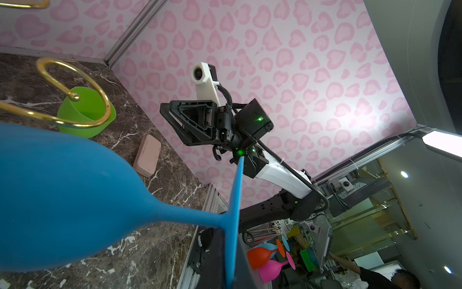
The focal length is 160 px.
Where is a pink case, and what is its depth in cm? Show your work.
Location: (145, 165)
Edges: (137, 152), (157, 159)
Apparent span = sqrt((157 - 137)^2 + (159 - 152)^2) = 21 px
True span: about 7.0 cm
Distance from the camera = focal length * true span / apparent span = 160 * 7.0 / 21 = 53.3 cm
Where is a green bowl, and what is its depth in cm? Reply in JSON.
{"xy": [76, 113], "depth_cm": 29.4}
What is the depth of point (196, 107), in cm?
27.1
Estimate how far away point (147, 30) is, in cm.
68.2
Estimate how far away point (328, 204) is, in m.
0.434
